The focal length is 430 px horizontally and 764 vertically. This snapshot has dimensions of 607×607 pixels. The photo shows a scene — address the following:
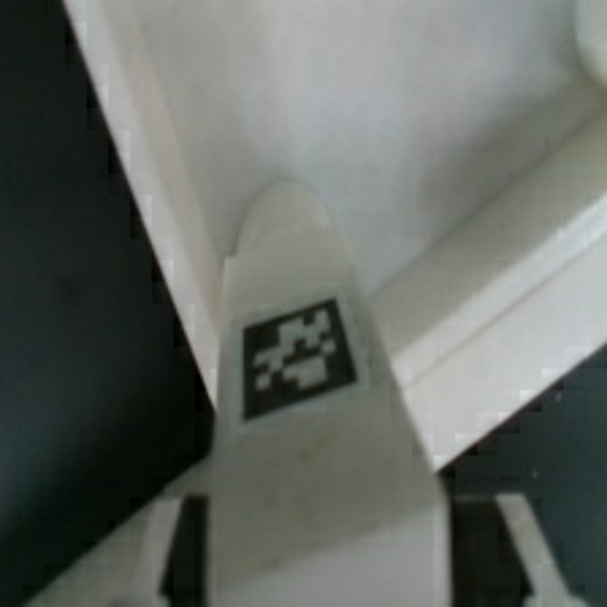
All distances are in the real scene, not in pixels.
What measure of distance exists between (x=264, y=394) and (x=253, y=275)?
3.1 cm

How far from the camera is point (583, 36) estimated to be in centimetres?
13.5

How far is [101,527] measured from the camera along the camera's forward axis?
162mm

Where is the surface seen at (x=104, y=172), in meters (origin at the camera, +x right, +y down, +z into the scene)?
(-0.063, -0.022, 0.132)

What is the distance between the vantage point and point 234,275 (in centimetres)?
10.6

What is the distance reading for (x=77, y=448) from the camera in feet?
0.504

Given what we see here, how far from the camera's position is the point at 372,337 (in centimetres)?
8.3

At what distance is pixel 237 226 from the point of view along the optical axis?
0.140 m

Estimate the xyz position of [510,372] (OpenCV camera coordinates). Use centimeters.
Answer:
(6.2, 1.3, 13.2)

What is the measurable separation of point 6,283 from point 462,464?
0.168 meters

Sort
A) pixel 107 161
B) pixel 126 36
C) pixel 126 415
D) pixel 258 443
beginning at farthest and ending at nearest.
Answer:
pixel 126 415 > pixel 107 161 > pixel 126 36 > pixel 258 443

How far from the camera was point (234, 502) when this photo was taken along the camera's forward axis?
64 millimetres

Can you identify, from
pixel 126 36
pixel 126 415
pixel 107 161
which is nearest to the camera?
pixel 126 36

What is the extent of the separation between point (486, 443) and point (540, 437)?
2.4 centimetres

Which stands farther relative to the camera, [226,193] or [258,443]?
[226,193]

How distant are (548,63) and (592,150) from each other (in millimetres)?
21

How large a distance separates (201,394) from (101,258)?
0.138 ft

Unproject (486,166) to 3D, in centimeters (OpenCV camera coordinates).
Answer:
(6.0, -2.5, 14.5)

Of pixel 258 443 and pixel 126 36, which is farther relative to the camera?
pixel 126 36

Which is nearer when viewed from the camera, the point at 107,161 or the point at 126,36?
the point at 126,36

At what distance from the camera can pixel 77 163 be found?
0.131m

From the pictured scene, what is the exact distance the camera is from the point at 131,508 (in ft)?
0.532

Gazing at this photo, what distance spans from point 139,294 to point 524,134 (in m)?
0.132
